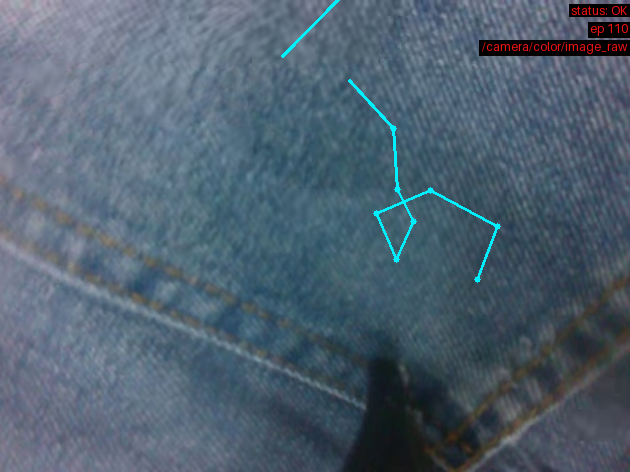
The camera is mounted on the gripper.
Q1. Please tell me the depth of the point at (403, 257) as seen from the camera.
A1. about 11.7 centimetres

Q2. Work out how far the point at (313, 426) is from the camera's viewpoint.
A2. about 12.6 centimetres

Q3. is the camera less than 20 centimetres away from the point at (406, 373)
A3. yes

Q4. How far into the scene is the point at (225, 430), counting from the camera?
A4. about 12.8 centimetres

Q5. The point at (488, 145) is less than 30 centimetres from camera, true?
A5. yes

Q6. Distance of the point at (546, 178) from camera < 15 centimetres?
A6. yes

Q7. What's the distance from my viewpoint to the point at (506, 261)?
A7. about 11.4 centimetres

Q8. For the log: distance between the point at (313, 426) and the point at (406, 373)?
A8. about 2.3 centimetres

